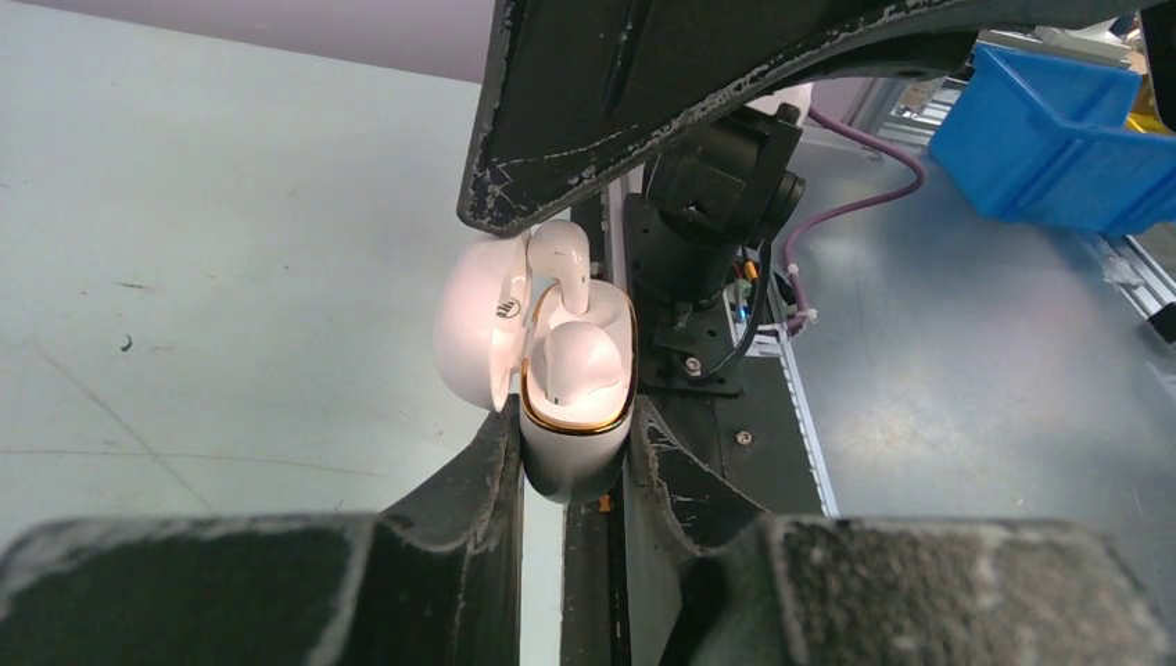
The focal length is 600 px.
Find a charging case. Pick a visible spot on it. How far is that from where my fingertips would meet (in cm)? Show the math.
Where the fingertips would meet: at (582, 405), depth ≈ 14.9 cm
Charging case: at (491, 332), depth ≈ 10.2 cm
Forward = object depth - fingertip depth = 10.2 - 14.9 = -4.7 cm
Right of the fingertips ≈ -1.5 cm
Down from the fingertips ≈ -1.8 cm
Total distance = sqrt(forward^2 + right^2 + down^2) = sqrt((-4.7)^2 + (-1.5)^2 + (-1.8)^2) = 5.3 cm
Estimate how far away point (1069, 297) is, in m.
0.540
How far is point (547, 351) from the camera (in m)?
0.112
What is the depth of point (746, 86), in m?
0.102
